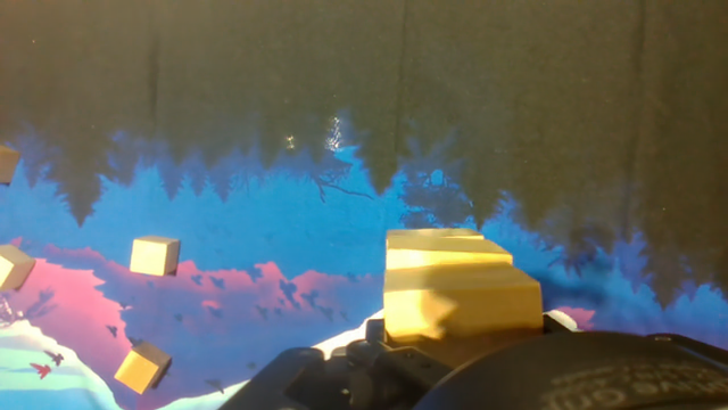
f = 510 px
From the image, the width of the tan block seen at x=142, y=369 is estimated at 36 mm.
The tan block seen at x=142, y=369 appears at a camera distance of 464 mm.
